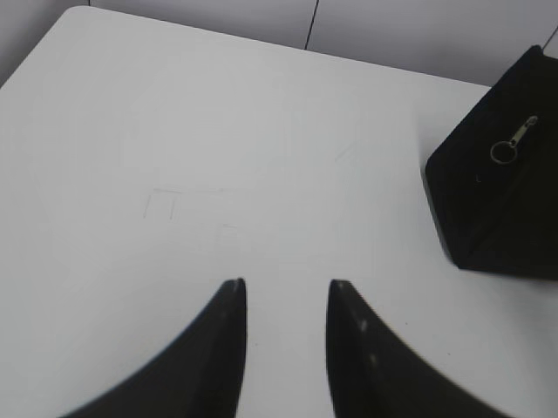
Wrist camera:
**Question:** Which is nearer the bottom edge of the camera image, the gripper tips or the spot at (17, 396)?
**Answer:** the spot at (17, 396)

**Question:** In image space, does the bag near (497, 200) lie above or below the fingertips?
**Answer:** above

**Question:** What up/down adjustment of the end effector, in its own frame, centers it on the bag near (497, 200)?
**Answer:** down by 5.3 centimetres

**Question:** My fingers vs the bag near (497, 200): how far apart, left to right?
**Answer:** right by 17.2 centimetres

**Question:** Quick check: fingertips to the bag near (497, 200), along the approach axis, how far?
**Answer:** 22.7 centimetres

